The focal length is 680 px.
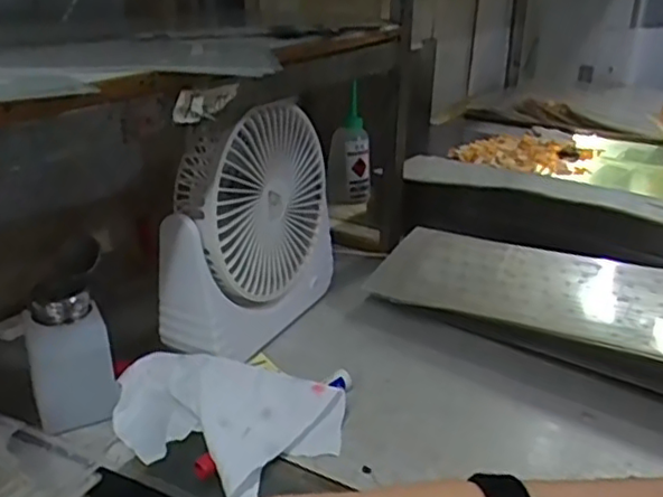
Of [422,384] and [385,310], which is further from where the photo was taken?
[385,310]

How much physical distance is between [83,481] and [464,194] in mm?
521

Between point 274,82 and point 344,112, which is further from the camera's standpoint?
point 344,112

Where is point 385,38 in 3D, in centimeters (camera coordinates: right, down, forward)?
(5.0, -19.5, 63.7)

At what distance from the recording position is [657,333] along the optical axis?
0.522 m

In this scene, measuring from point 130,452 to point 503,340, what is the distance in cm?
31.9

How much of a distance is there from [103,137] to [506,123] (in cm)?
140.0

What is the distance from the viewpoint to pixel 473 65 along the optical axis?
1548 millimetres

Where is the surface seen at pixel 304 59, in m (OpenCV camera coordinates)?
(-0.021, -0.145, 0.525)

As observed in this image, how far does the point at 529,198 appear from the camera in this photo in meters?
0.755

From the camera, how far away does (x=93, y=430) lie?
48.7 centimetres

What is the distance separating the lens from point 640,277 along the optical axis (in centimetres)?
59.7

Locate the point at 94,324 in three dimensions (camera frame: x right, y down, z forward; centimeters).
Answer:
(-16.6, 5.3, 48.1)

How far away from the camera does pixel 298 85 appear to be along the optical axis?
527 millimetres

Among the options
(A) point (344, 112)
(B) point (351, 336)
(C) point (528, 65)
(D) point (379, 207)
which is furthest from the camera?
(C) point (528, 65)

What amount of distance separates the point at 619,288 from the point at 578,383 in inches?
3.77

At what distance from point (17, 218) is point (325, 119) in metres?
0.405

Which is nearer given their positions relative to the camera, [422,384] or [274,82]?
[274,82]

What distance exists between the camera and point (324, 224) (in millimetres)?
651

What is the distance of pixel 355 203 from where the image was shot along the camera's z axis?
97.2 centimetres

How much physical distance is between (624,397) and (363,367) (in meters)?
0.204

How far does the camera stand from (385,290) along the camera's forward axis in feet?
2.100

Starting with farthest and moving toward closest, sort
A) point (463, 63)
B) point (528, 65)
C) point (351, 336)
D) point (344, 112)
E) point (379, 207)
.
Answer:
1. point (528, 65)
2. point (463, 63)
3. point (344, 112)
4. point (379, 207)
5. point (351, 336)
